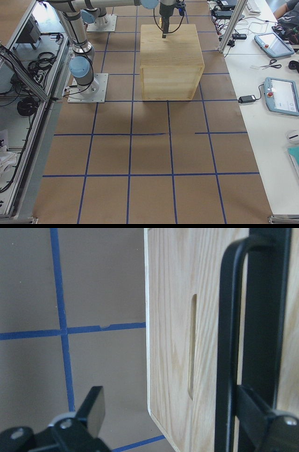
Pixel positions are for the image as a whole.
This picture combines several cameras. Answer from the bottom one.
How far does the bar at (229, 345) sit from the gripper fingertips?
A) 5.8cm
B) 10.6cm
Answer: A
